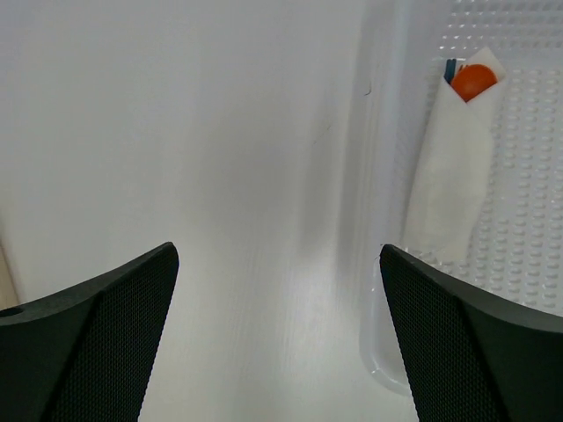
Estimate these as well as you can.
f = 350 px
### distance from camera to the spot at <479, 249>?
346 mm

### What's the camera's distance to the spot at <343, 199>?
376 mm

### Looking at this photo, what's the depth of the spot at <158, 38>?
431 mm

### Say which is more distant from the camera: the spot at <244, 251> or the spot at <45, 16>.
The spot at <45, 16>

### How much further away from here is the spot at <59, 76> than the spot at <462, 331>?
374 mm

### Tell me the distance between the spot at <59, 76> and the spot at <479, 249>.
555 mm

